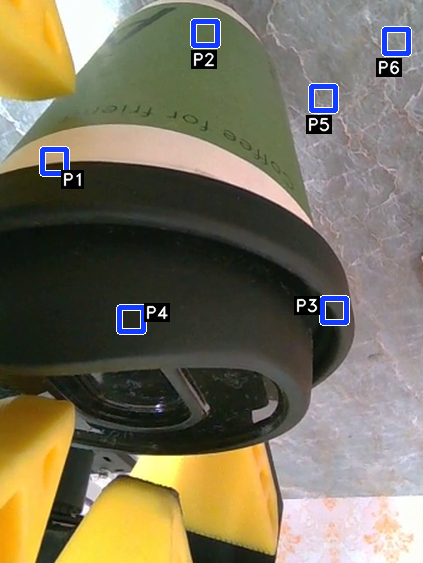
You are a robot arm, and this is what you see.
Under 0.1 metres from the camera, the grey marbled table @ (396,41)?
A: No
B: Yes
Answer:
A
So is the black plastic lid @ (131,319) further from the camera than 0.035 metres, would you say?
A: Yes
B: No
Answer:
A
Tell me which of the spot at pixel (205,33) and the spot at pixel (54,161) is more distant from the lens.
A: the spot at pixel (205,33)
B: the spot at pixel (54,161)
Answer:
A
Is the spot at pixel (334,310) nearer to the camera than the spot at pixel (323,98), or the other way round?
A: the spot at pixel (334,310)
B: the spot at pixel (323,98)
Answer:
A
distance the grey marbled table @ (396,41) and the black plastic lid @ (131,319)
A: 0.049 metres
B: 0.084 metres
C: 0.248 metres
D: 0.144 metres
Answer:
D
